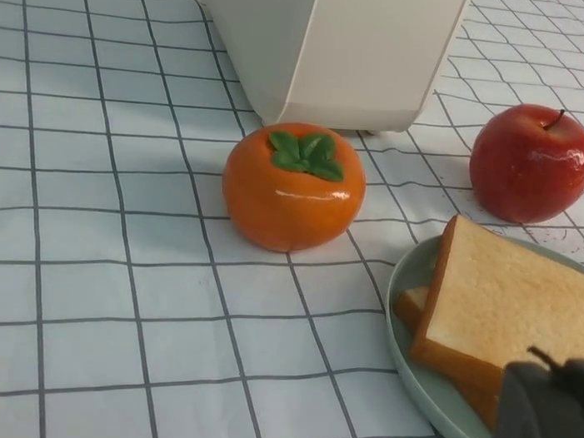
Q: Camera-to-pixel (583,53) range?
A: It's about 86 cm away.
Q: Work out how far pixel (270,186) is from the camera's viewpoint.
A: The camera is 41 cm from pixel (270,186).
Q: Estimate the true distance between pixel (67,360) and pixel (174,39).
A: roughly 35 cm
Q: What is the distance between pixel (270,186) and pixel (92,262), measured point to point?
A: It's about 11 cm.
